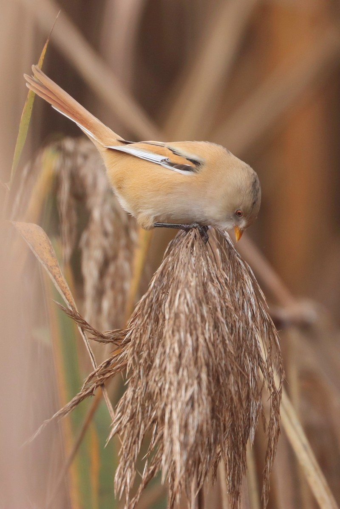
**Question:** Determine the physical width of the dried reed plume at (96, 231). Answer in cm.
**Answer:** It's about 7.4 cm across.

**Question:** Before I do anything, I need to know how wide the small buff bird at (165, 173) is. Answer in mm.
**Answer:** Probably around 53 mm.

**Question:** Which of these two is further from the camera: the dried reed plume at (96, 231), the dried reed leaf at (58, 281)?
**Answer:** It would be the dried reed plume.

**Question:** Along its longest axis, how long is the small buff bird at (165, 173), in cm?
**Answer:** Somewhere around 15.2 cm.

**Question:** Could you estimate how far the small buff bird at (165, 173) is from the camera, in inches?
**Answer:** Roughly 15.2 in.

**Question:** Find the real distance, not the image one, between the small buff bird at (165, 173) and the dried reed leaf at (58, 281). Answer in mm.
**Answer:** I get 95 mm.

